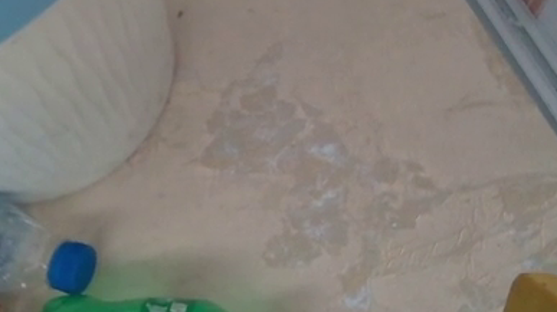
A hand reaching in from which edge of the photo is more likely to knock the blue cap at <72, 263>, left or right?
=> left
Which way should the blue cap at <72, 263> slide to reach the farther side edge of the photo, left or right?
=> right
